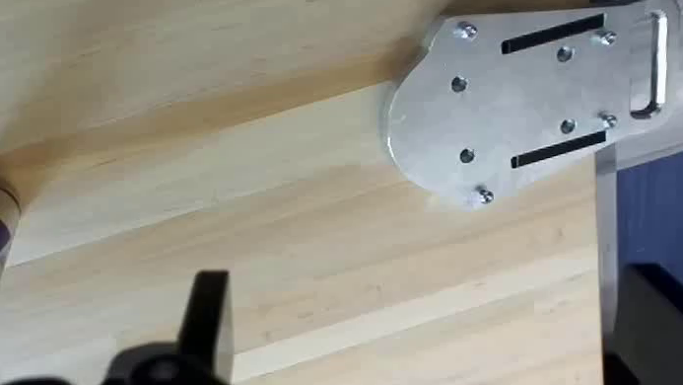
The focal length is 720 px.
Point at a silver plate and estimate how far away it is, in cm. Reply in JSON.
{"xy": [529, 85], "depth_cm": 65.5}
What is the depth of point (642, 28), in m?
0.658
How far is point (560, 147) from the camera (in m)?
0.690
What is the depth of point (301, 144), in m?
0.649
